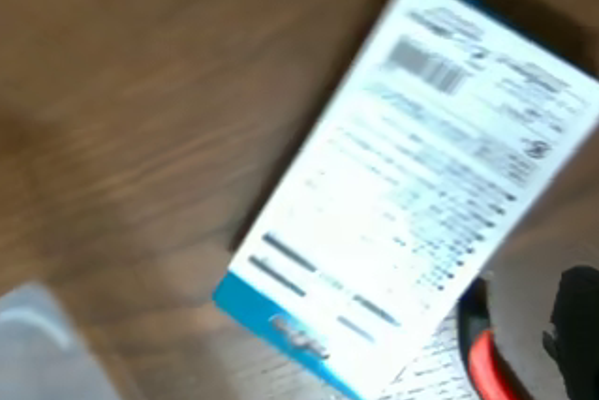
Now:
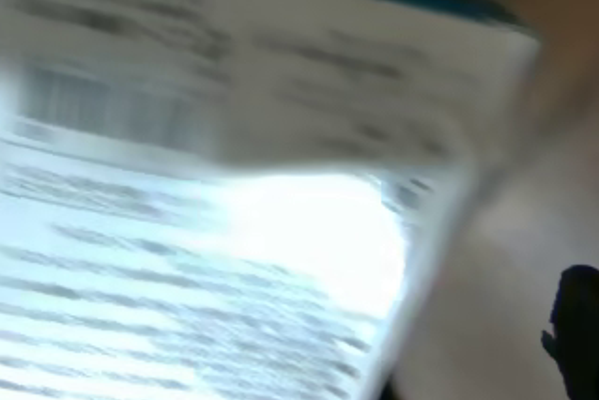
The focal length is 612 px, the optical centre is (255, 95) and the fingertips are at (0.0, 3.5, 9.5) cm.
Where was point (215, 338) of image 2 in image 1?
[419, 197]
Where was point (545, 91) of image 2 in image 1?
out of view
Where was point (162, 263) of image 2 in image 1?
[414, 147]
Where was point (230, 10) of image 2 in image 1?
[492, 41]
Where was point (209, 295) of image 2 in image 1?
[427, 171]
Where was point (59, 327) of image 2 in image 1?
[352, 163]
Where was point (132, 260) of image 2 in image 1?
[402, 140]
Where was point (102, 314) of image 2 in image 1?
[375, 163]
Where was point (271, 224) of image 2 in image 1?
[471, 143]
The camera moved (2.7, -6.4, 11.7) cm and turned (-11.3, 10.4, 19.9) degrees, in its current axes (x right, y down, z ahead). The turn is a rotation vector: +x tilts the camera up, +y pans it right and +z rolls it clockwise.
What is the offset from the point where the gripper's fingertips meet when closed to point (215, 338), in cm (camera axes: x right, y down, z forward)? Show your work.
In image 1: (419, 197)
Lens distortion: small
Corrected for the turn = (419, 197) rotated by (11.3, -10.4, -19.9) degrees = (309, 35)
Disparity in y = 35 - 338 = -303 px
Pixels from centre = 35 - 95 = -60 px
Depth = (focal length × move down - pixels from centre × move ahead) / disparity = (612 × (-6.4) - (-60) × 11.7) / (-303) = (-3916.8 - (-702)) / (-303) = -3214.8 / (-303) = 10.6 cm
Right of the camera = (x - centre x) × depth / focal length = (215 - 255) × 10.6 / 612 = -0.7 cm
Down from the camera = (y - centre y) × depth / focal length = (338 - 95) × 10.6 / 612 = 4.2 cm
From the fingertips = (right, down, depth) - fingertips = (-0.7, 4.2, 10.6) - (0.0, 3.5, 9.5) = (-0.7, 0.7, 1.1) cm
If I closed now, would that point be between the fingertips? maybe
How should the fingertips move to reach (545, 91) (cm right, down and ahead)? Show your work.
In image 1: out of view, so can't triangulate
Depth ≈ 11.2 cm
Right of the camera = (x - centre x) × depth / focal length = (545 - 255) × 11.2 / 612 = 5.3 cm
Down from the camera = (y - centre y) × depth / focal length = (91 - 95) × 11.2 / 612 = -0.1 cm
From the fingertips = (right, down, depth) - fingertips = (5.3, -0.1, 11.2) - (0.0, 3.5, 9.5) = (5.3, -3.6, 1.7) cm
If I closed now, would that point be between the fingertips? no
